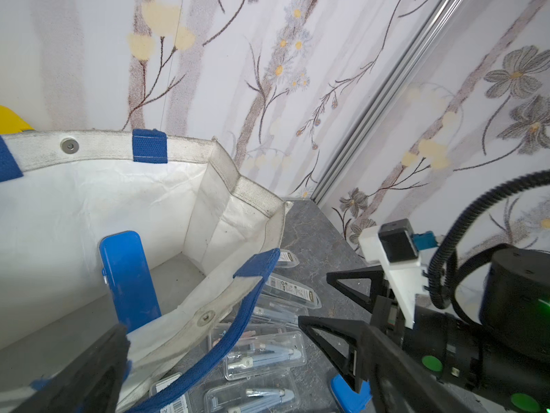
- Is the target, the canvas bag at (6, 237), left or right of where the fingers are?
= left
- Is the gripper pointing at the blue handle at (257, 267) tightly enough, meaning within 40 millimetres?
= Nope.
- Measure how far the blue case at (125, 270) is from the gripper's fingertips. I need it in mm. No need to be exact. Just the number.
= 247
